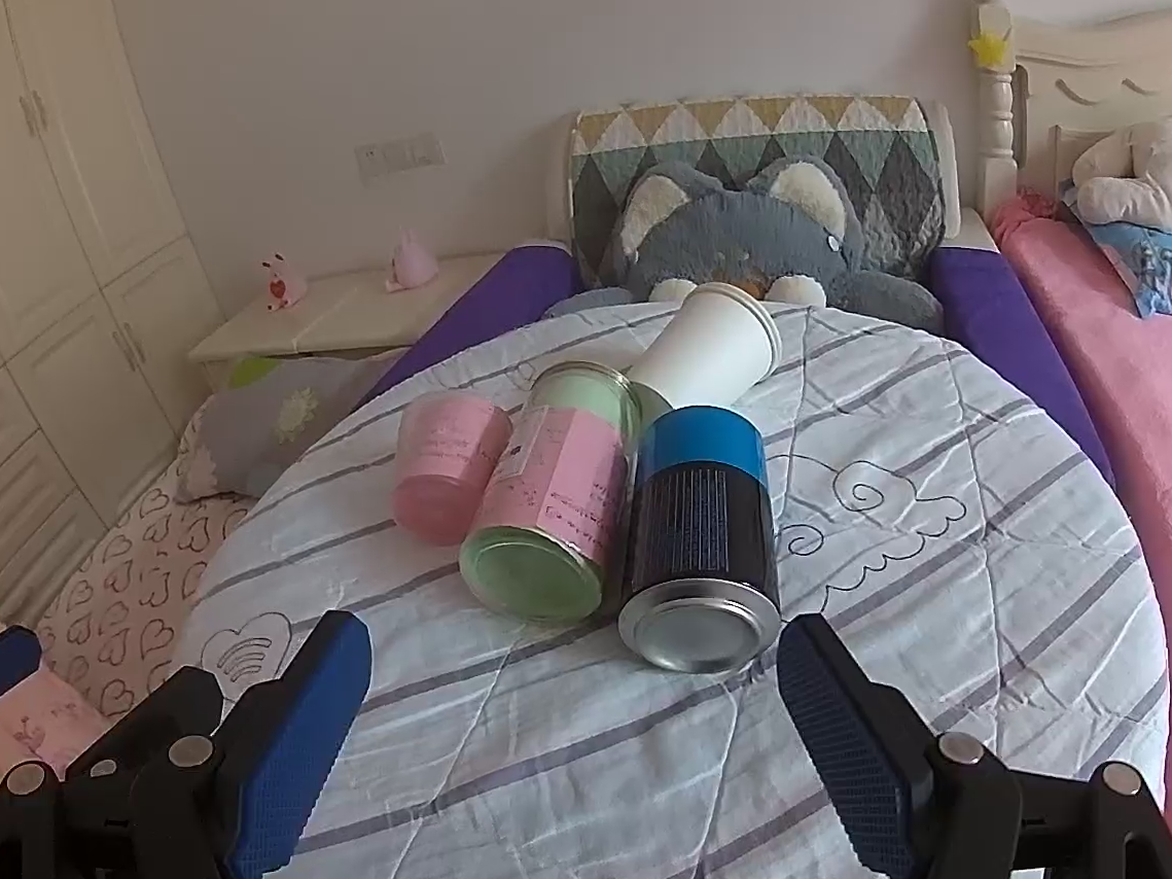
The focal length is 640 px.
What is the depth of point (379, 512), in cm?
38.7
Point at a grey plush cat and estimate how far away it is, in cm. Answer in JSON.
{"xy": [748, 237], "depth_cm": 89.6}
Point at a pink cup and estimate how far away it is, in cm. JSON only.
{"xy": [447, 463], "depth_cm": 32.9}
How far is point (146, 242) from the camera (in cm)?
163.0
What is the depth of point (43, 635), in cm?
100.2
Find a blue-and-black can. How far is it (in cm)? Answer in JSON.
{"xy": [702, 540], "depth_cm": 23.7}
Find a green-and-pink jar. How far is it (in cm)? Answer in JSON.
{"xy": [558, 510], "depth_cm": 27.1}
